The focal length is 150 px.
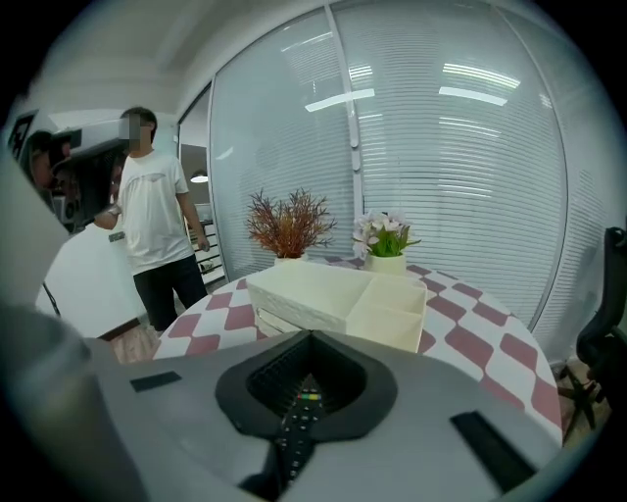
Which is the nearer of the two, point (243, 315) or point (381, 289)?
point (381, 289)

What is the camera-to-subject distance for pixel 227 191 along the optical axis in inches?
37.65

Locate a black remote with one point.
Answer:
[297,434]

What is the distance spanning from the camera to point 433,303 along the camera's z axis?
27.1 centimetres

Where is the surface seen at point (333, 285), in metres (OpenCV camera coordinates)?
(0.036, 0.054, 0.249)

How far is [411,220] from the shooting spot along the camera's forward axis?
0.53 m

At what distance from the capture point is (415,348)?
4.84 inches

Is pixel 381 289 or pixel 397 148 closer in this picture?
pixel 381 289

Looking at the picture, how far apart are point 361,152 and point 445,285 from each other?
0.59 meters

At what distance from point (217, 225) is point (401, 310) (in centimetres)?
134.7

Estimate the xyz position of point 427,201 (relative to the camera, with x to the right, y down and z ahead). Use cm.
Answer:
(46.0, -21.3, 48.8)

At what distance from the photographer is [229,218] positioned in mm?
1018

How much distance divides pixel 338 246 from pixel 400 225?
372 mm

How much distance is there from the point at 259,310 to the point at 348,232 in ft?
1.84

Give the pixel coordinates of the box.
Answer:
(338,299)

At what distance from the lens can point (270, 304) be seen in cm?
19.1

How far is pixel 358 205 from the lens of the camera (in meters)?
0.60

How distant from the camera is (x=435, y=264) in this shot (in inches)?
20.62

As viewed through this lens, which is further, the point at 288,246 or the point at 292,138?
the point at 292,138
